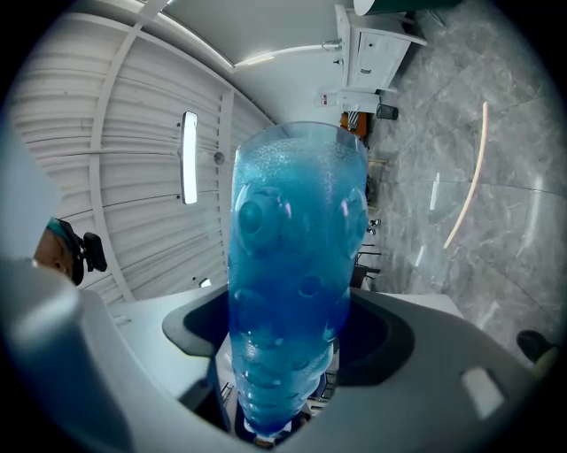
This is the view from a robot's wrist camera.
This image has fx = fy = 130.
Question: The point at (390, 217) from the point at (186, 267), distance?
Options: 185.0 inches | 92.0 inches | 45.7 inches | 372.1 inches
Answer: 185.0 inches

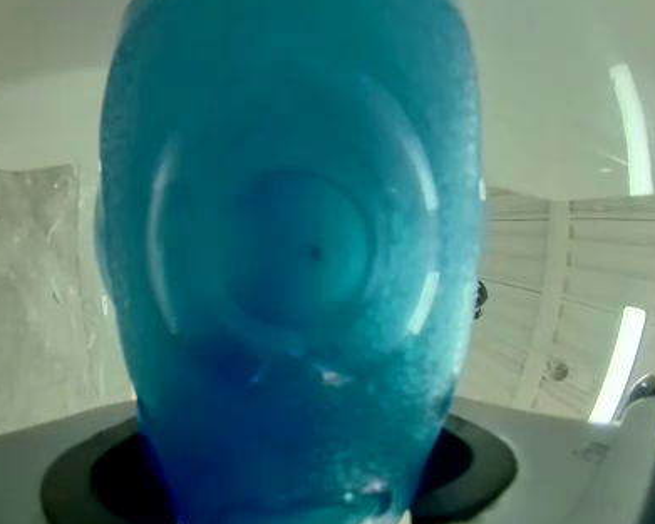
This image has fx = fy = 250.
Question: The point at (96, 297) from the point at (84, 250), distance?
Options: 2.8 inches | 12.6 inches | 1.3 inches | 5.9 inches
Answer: 2.8 inches

